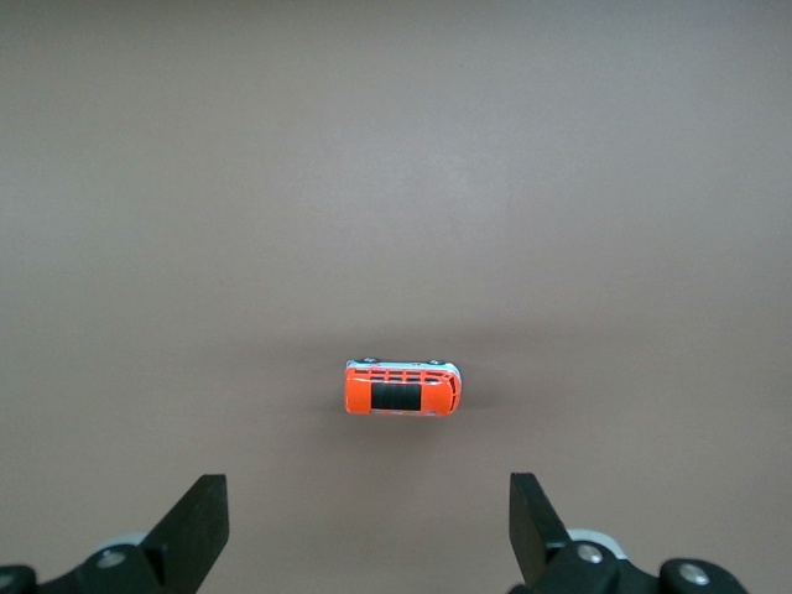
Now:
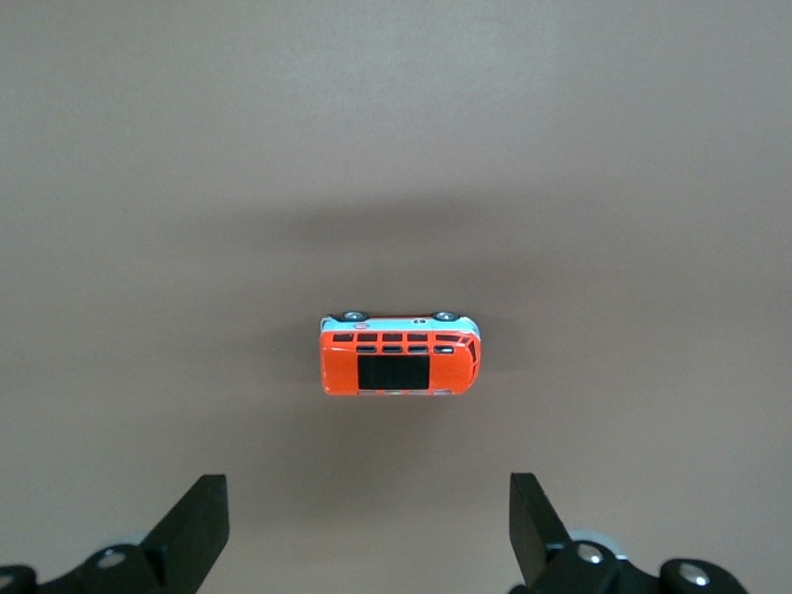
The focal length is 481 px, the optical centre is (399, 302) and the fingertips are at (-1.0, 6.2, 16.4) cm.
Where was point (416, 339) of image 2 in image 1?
[412, 374]
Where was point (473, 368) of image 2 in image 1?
[453, 397]
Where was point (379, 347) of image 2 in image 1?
[386, 377]
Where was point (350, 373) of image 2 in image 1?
[365, 396]
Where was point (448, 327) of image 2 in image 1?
[436, 368]
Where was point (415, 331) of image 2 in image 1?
[412, 369]
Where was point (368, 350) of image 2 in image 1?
[378, 379]
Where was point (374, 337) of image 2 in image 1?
[383, 372]
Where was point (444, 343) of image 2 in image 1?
[432, 377]
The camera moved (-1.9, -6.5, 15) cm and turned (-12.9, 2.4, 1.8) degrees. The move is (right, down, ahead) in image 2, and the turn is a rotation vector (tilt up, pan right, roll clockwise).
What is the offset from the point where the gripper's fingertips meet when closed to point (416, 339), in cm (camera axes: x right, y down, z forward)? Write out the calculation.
Same point in image 1: (412, 374)
Lens distortion: small
Corrected for the turn = (412, 374) rotated by (12.9, -2.4, -1.8) degrees = (392, 265)
Disparity in y = 265 - 339 = -74 px
Pixels from centre = 265 - 302 = -37 px
Depth = (focal length * move down - pixels from centre * move ahead) / disparity = (481 * (-6.5) - (-37) * 15) / (-74) = (-3126.5 - (-555)) / (-74) = -2571.5 / (-74) = 34.8 cm
Right of the camera = (x - centre x) * depth / focal length = (416 - 399) * 34.8 / 481 = 1.2 cm
Down from the camera = (y - centre y) * depth / focal length = (339 - 302) * 34.8 / 481 = 2.7 cm
From the fingertips = (right, down, depth) - fingertips = (1.2, 2.7, 34.8) - (-1.0, 6.2, 16.4) = (2.2, -3.5, 18.4) cm
Between the fingers? no
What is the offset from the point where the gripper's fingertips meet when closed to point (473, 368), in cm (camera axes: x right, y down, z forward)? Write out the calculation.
Same point in image 1: (453, 397)
Lens distortion: small
Corrected for the turn = (453, 397) rotated by (12.9, -2.4, -1.8) degrees = (433, 286)
Disparity in y = 286 - 368 = -82 px
Pixels from centre = 286 - 302 = -16 px
Depth = (focal length * move down - pixels from centre * move ahead) / disparity = (481 * (-6.5) - (-16) * 15) / (-82) = (-3126.5 - (-240)) / (-82) = -2886.5 / (-82) = 35.2 cm
Right of the camera = (x - centre x) * depth / focal length = (473 - 399) * 35.2 / 481 = 5.4 cm
Down from the camera = (y - centre y) * depth / focal length = (368 - 302) * 35.2 / 481 = 4.8 cm
From the fingertips = (right, down, depth) - fingertips = (5.4, 4.8, 35.2) - (-1.0, 6.2, 16.4) = (6.4, -1.4, 18.8) cm
Between the fingers? no
